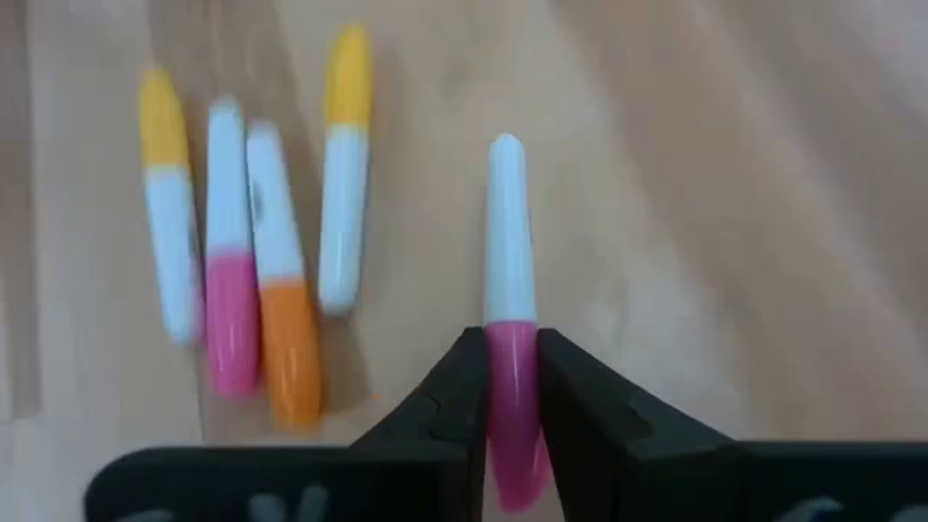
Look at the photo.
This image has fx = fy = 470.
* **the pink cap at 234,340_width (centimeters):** 1.3
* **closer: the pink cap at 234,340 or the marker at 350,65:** pink cap
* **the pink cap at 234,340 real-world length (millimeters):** 37
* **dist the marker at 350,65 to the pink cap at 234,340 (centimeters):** 8.5
